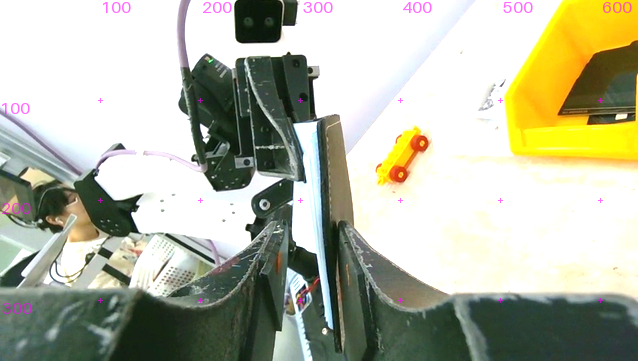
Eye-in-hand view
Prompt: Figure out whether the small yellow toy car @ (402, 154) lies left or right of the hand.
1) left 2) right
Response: 2) right

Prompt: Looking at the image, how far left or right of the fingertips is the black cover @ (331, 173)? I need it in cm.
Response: 0.9 centimetres right

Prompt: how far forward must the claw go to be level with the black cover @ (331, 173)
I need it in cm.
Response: 1.6 centimetres

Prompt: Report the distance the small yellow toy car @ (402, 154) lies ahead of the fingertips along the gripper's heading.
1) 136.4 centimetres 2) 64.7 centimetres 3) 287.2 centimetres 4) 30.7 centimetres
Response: 4) 30.7 centimetres

